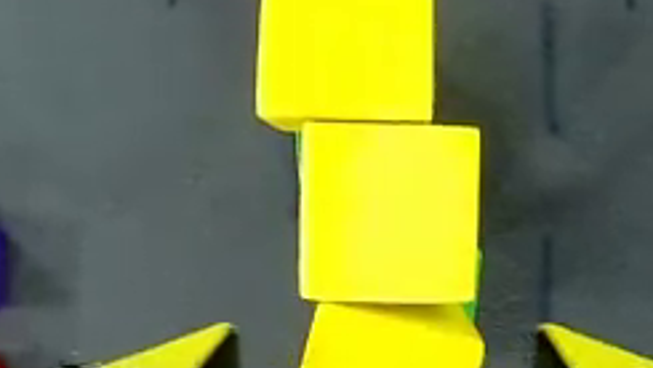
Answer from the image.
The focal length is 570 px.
What's the camera's distance to the small yellow cube at (385, 190)? Measure in centimeters.

I'd say 9.1 cm.

gripper aperture needed for the small yellow cube at (385, 190)? Measure in centimeters.

The small yellow cube at (385, 190): about 2.9 cm.

